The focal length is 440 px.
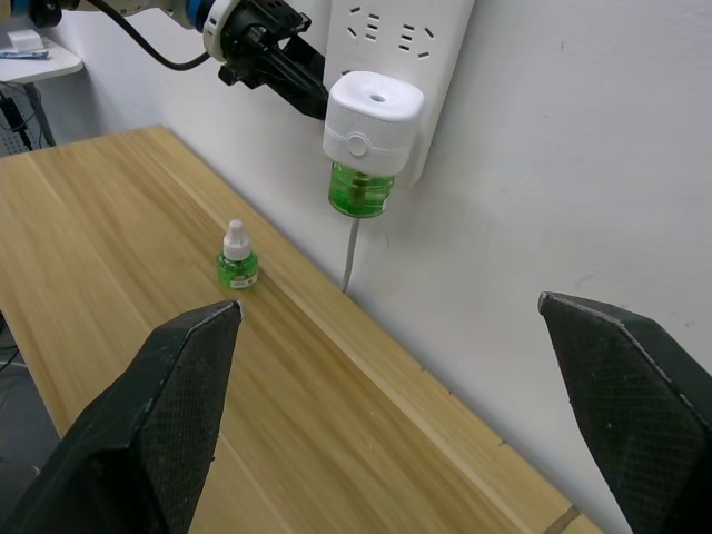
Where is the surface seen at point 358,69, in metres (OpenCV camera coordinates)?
(0.001, -0.127, 0.283)

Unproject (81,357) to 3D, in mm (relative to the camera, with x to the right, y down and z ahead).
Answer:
(-239, 80, 372)

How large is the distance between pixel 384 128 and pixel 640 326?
208 mm

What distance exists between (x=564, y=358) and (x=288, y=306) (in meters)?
0.364

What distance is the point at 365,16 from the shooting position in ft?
0.853

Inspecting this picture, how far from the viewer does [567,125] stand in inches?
9.34

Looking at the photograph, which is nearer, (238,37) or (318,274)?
(238,37)

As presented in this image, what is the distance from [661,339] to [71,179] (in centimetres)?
63.0

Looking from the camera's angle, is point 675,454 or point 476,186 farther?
point 476,186

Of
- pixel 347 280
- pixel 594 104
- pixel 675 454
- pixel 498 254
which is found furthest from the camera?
pixel 347 280

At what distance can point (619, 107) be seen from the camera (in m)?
0.216

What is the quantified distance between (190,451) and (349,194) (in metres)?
0.241

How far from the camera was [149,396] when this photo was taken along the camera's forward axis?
62 mm

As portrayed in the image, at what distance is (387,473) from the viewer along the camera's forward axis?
1.100ft

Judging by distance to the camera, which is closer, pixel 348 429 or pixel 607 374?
pixel 607 374

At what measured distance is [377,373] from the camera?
0.399 metres

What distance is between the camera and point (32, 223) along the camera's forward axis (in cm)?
47.5

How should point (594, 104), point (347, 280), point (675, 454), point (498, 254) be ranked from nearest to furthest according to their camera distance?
point (675, 454) < point (594, 104) < point (498, 254) < point (347, 280)

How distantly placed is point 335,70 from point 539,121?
138 millimetres

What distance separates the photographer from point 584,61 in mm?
219

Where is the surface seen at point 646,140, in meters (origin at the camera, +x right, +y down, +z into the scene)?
(0.143, -0.061, 0.213)

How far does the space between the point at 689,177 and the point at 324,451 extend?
0.296 meters

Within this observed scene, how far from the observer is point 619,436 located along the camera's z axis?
0.073m
